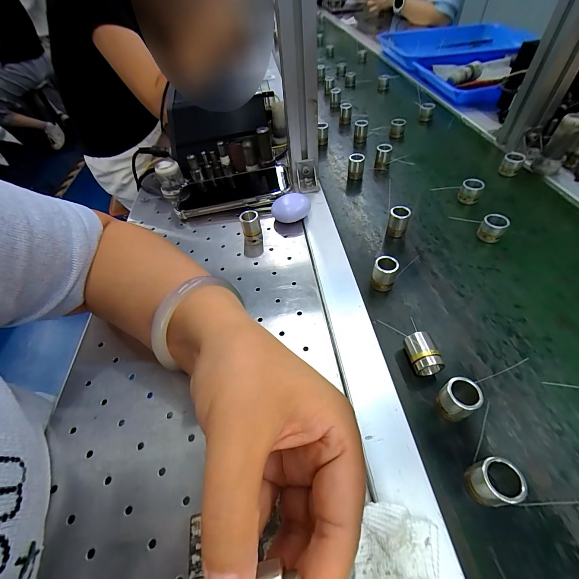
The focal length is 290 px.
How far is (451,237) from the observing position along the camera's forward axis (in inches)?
13.72

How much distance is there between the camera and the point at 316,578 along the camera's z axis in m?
0.106

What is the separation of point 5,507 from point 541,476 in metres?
0.303

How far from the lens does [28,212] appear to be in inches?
7.63

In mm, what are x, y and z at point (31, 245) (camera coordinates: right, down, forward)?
(-169, -29, 189)

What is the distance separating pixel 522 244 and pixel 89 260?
0.441 metres

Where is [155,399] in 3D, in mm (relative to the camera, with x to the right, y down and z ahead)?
(-114, 93, 246)

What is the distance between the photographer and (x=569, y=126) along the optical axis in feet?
1.174

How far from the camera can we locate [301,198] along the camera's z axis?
37.3cm

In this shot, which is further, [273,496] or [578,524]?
[578,524]

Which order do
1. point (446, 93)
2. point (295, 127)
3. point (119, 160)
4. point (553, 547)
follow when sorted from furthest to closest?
point (119, 160) > point (446, 93) > point (295, 127) > point (553, 547)

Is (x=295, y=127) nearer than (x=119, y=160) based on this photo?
Yes

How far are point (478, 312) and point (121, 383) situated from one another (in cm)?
33.8

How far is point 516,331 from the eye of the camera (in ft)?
0.860

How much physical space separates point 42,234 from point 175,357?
126mm

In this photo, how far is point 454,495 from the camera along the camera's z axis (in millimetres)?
192

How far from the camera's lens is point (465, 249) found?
0.334 metres

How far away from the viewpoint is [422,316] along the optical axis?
27.9 cm

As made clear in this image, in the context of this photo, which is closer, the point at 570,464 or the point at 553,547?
the point at 553,547

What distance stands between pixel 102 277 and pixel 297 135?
29.3cm

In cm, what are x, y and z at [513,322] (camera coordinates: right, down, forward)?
(20.8, 3.1, 26.8)

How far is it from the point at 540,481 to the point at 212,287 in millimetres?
253

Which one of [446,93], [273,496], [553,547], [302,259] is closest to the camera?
[273,496]
